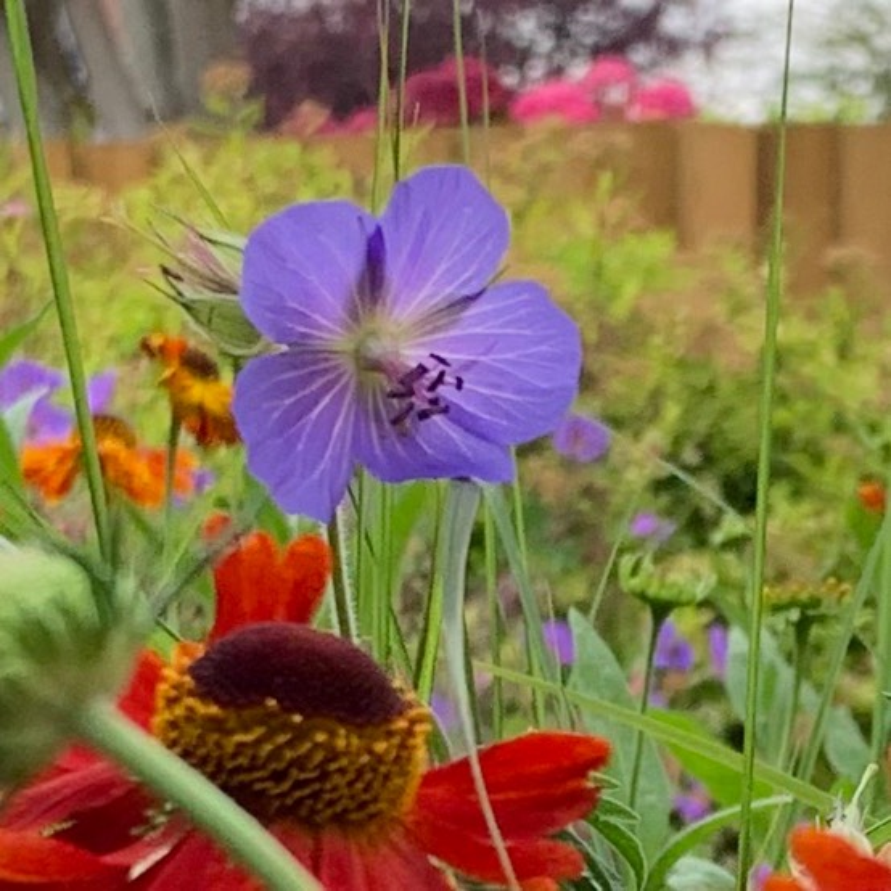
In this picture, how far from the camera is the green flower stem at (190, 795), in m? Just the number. 0.20
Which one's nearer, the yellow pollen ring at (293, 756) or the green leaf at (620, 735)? yellow pollen ring
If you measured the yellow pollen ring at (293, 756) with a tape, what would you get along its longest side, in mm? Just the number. 23
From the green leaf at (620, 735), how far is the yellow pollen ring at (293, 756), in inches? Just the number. 4
